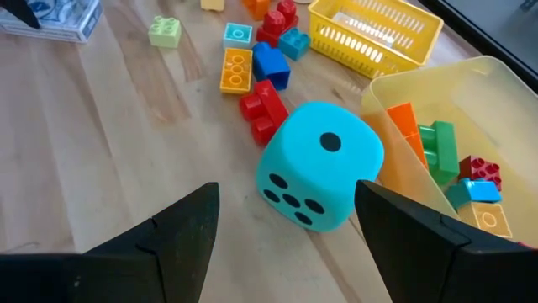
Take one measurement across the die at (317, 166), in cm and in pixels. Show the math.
True size ≈ 10.5 cm
Opposite edges: (284, 215), (354, 114)
Size in pixels = √((354 - 284)² + (215 - 114)²) = 123 px
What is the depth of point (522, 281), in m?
0.048
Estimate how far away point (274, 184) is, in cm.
21.7
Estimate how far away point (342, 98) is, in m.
0.338
